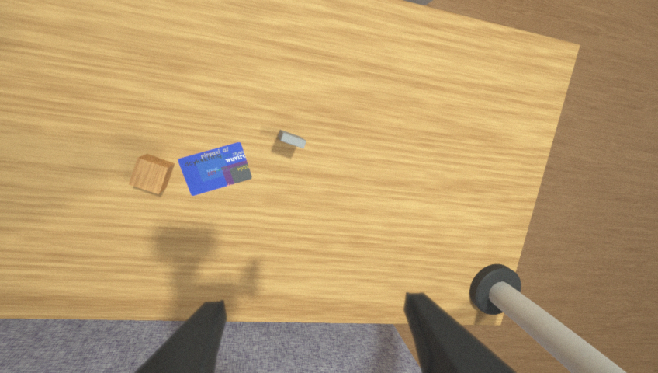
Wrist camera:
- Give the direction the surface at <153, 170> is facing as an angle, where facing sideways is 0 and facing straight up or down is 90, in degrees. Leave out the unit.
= 90
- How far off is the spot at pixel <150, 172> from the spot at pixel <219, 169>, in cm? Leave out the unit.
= 8
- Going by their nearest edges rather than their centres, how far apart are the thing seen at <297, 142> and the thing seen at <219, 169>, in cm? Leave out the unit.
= 5
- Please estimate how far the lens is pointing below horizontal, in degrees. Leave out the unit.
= 73
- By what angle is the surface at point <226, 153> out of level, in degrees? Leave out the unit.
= 0
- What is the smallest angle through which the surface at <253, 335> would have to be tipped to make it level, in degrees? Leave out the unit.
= 90
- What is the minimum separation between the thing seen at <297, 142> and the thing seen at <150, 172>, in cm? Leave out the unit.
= 14
